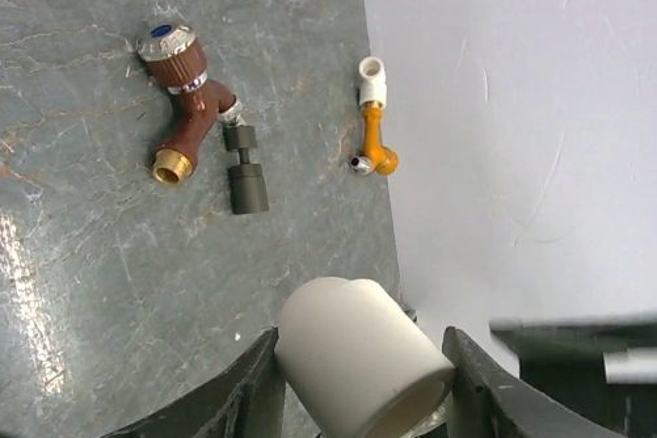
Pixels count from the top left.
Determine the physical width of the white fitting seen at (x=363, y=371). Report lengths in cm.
3.3cm.
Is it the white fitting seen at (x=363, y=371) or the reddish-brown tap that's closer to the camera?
The white fitting.
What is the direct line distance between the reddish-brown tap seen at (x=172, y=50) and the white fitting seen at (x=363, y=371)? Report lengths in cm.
29.4cm.
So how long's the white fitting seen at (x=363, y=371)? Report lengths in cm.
4.6cm.
